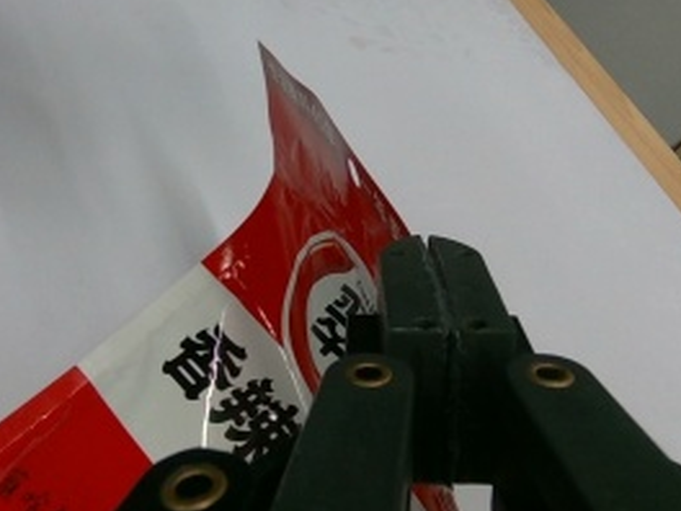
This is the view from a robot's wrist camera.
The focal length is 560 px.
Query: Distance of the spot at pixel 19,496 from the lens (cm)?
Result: 18.9
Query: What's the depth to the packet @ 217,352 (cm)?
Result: 23.6
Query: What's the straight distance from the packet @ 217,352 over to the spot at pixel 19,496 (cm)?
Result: 8.1
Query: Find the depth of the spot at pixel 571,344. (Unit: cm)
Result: 29.8
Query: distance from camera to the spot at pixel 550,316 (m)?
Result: 0.304
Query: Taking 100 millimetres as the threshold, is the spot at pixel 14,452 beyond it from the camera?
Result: yes
